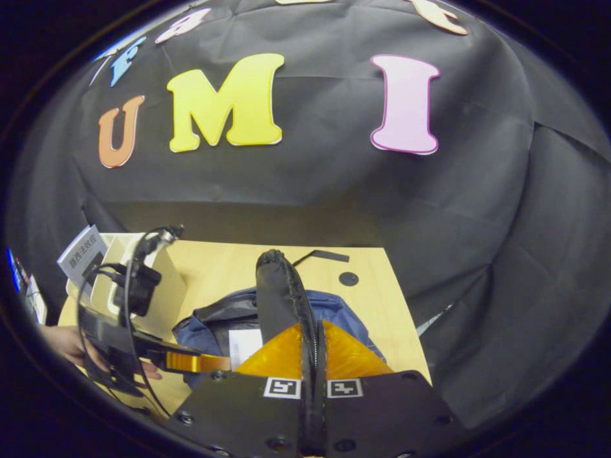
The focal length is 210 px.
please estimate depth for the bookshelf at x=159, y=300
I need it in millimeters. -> 365 mm
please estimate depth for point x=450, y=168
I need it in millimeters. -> 460 mm
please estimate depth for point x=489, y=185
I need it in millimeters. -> 450 mm
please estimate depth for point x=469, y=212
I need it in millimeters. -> 511 mm
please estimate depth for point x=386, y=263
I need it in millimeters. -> 623 mm
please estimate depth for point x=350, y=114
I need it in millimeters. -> 429 mm
